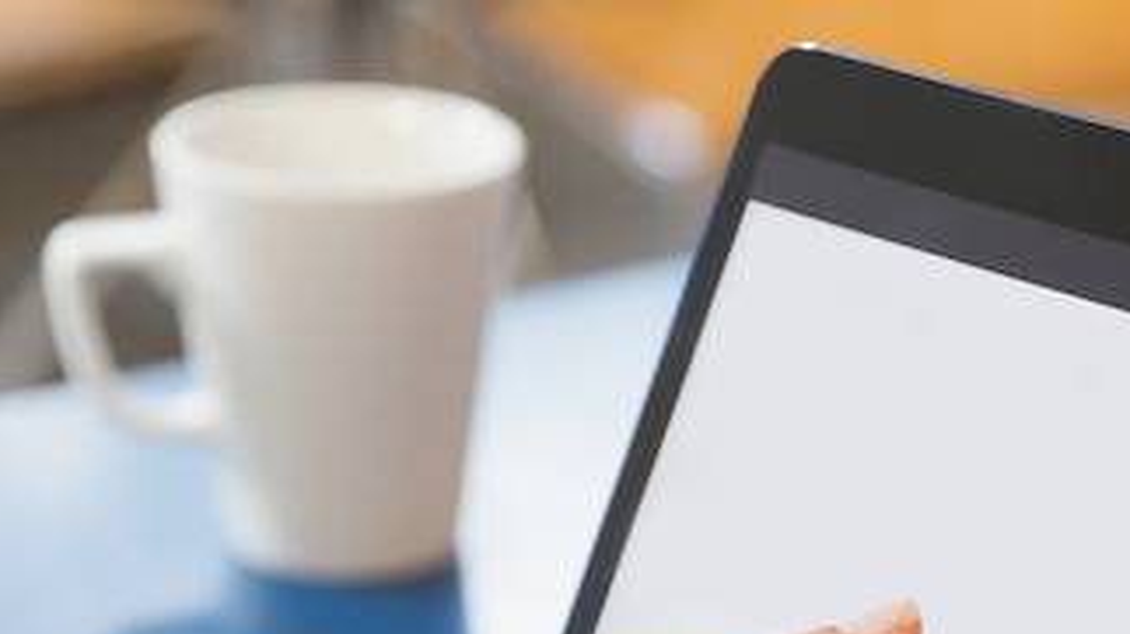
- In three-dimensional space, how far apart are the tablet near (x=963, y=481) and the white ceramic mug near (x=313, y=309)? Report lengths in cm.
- ~22.2 centimeters.
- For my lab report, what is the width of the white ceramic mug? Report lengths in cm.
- ~9.6 centimeters.
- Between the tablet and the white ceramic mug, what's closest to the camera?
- The tablet.
